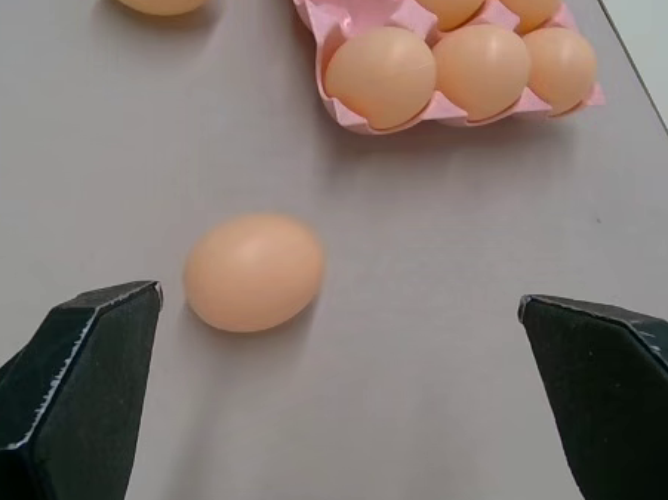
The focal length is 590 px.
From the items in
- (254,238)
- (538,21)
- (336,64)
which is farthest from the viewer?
(538,21)

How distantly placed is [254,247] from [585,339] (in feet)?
0.382

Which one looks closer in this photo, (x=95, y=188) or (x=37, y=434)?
(x=37, y=434)

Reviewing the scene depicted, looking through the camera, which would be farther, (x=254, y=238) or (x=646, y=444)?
(x=254, y=238)

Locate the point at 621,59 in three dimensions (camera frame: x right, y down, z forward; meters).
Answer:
(0.160, -0.106, 0.333)

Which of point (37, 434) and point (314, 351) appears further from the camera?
point (314, 351)

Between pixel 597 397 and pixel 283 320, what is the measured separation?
0.119m

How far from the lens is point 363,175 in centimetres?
24.3

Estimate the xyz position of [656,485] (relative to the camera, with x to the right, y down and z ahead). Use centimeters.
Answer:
(3.8, 2.8, 6.9)

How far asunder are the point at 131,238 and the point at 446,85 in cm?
13.9

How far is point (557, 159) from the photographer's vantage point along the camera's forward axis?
280 millimetres

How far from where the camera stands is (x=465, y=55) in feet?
0.786

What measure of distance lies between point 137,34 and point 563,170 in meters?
0.199

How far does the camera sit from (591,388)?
8.2 centimetres

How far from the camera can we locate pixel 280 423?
0.623 ft

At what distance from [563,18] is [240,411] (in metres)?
0.230

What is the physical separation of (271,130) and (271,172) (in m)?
0.020

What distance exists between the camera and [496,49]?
0.239m

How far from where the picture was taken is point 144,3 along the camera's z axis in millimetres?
228

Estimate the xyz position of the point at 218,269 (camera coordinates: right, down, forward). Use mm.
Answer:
(-36, 6, 180)

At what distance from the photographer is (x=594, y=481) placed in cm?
8.1

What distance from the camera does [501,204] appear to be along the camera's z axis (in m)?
0.255

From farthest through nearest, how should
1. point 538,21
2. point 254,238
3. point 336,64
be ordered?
point 538,21 > point 336,64 > point 254,238
